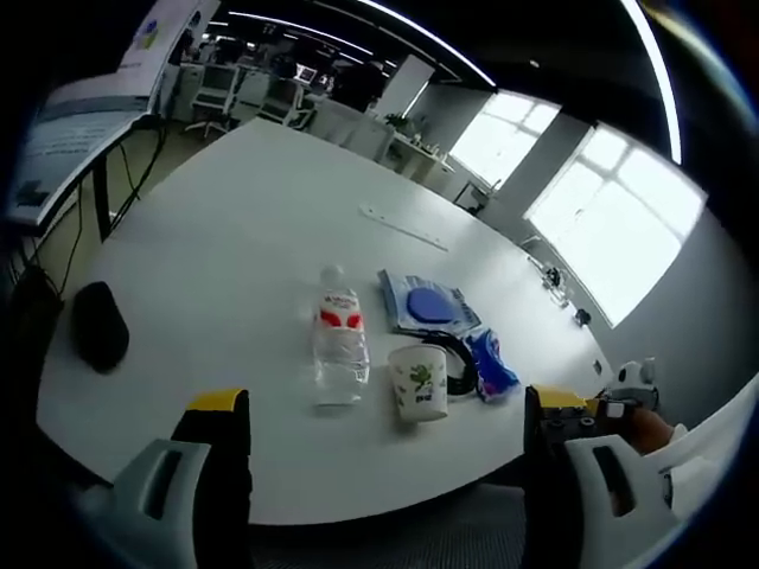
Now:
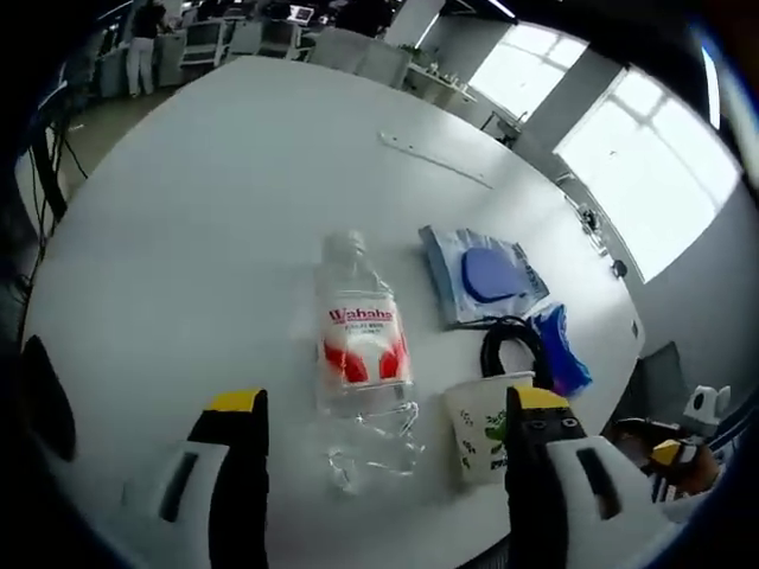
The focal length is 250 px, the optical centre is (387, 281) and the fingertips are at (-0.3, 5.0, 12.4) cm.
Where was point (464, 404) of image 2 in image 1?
[398, 363]
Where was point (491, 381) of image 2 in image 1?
[415, 348]
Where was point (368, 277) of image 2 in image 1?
[346, 287]
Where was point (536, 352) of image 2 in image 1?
[467, 360]
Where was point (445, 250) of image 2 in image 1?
[395, 287]
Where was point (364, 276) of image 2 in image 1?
[344, 286]
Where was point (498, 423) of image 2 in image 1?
[417, 371]
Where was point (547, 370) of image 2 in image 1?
[476, 372]
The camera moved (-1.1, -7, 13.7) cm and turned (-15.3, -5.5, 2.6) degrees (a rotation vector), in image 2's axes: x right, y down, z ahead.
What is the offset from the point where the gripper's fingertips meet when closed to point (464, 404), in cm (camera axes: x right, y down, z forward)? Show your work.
In image 1: (398, 363)
Lens distortion: too large to triangulate
Depth: about 15.4 cm
Right of the camera: about 5.4 cm
Down from the camera: about 8.6 cm
Offset = (right, down, depth) - fingertips = (5.4, 8.6, 15.4) - (-0.3, 5.0, 12.4) = (5.7, 3.6, 3.0) cm
Between the fingers? no
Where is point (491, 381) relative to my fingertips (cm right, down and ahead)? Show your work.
In image 1: (415, 348)
Lens distortion: too large to triangulate
Depth: about 15.0 cm
Right of the camera: about 7.1 cm
Down from the camera: about 6.8 cm
Offset = (right, down, depth) - fingertips = (7.1, 6.8, 15.0) - (-0.3, 5.0, 12.4) = (7.4, 1.8, 2.6) cm
Between the fingers? no
